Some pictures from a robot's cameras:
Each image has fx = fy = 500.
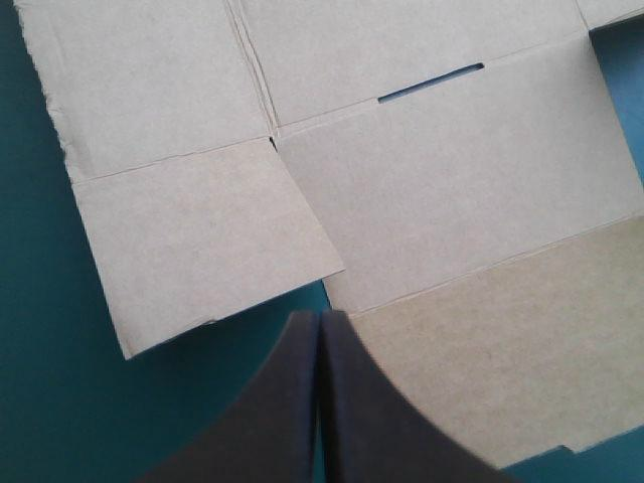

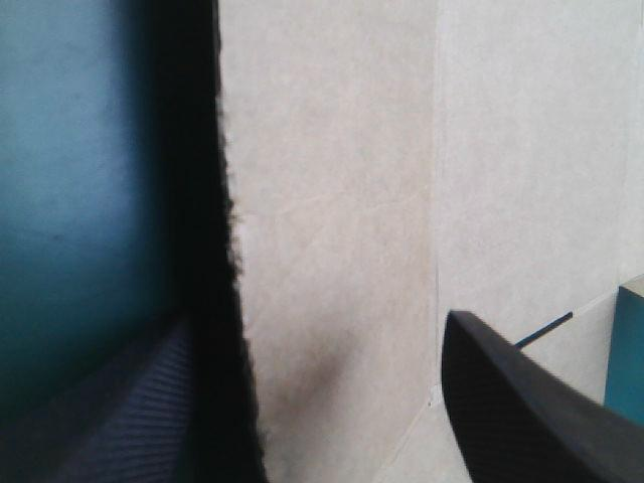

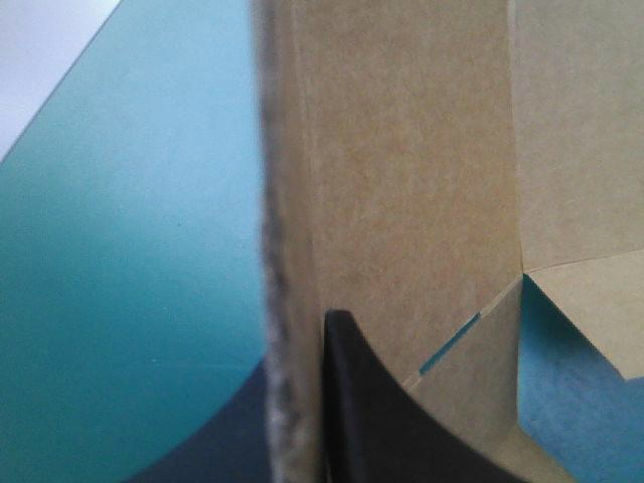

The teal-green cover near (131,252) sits 39.6cm from the camera.
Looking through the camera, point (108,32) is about 45.2cm away.
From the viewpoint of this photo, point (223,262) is 38.0cm away.
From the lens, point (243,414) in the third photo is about 7.5cm away.
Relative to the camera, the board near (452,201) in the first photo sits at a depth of 26.3cm.
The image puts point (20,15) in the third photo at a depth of 48.0cm.
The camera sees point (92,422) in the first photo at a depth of 25.2cm.
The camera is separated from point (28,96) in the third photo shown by 45.5cm.
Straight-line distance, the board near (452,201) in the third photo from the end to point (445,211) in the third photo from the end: 0.7cm.
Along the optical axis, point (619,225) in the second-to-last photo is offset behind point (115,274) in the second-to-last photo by 18.0cm.
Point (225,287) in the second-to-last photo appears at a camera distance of 12.9cm.
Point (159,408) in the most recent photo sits 36.4cm from the camera.
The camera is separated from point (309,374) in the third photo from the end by 8.7cm.
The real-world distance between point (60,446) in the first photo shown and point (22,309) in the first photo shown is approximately 7.1cm.
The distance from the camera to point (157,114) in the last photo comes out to 42.2cm.
